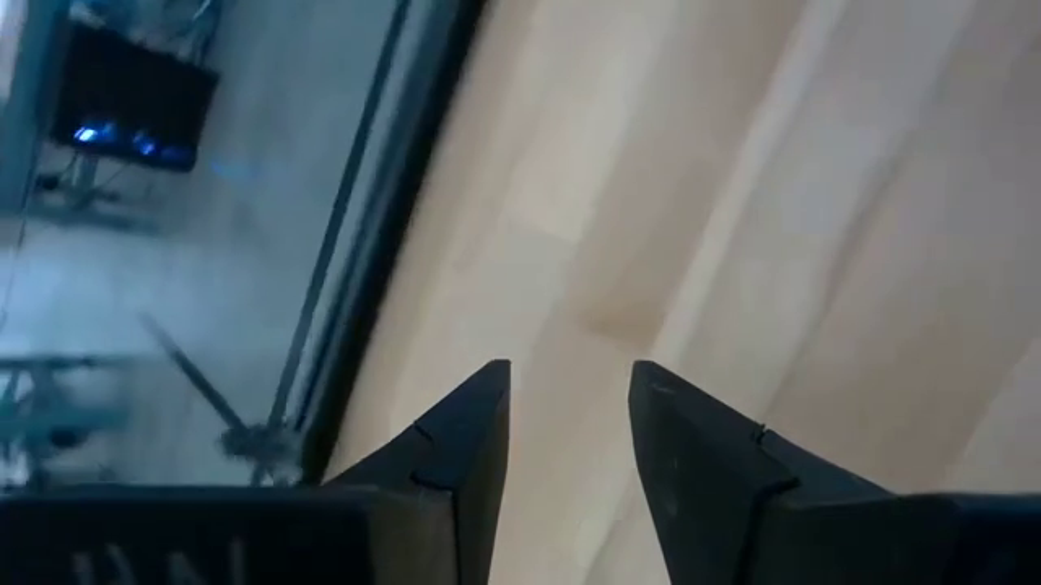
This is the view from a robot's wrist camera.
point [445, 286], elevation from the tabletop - 0.000 m
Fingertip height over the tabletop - 0.098 m
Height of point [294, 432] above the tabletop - 0.019 m
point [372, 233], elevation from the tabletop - 0.015 m
